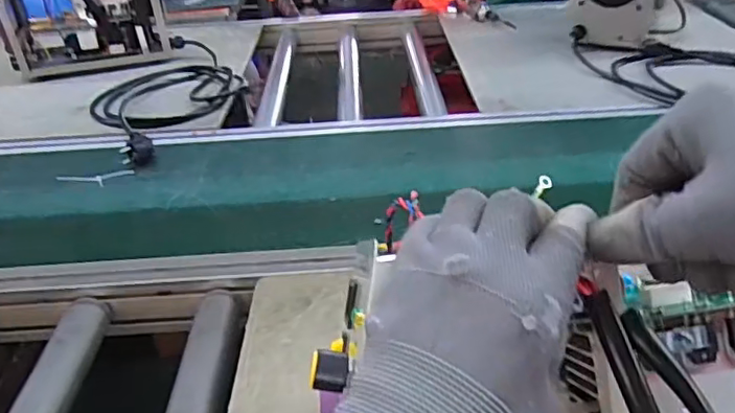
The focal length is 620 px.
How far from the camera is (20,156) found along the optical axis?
0.995 metres

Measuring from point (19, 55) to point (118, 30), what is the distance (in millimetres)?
193

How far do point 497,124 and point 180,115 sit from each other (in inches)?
20.87

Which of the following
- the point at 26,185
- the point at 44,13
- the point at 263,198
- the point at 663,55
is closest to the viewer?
the point at 263,198

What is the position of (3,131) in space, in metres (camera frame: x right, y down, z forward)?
(-0.646, -0.134, 1.103)

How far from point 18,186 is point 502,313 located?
2.976ft

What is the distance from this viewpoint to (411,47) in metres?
1.396

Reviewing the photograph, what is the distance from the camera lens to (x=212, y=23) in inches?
60.68

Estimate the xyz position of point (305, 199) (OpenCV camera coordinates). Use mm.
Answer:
(-82, -10, 826)

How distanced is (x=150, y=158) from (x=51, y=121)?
1.056 ft

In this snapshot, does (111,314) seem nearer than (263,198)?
Yes

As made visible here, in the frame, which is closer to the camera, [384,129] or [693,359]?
[693,359]

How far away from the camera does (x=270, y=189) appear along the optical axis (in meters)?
0.849

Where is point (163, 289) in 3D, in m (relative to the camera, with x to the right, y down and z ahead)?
(-0.238, 0.096, 0.722)

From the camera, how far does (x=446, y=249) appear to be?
0.232m

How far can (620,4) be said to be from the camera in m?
1.201

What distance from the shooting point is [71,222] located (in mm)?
812

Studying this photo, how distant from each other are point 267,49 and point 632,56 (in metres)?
0.876

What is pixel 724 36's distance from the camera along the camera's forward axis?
1.253 metres

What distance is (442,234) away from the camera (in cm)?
24.0

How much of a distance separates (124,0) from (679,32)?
113.4 centimetres

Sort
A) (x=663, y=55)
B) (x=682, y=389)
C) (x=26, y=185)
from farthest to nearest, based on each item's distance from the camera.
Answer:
(x=663, y=55)
(x=26, y=185)
(x=682, y=389)

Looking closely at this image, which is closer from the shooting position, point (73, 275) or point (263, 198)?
point (73, 275)
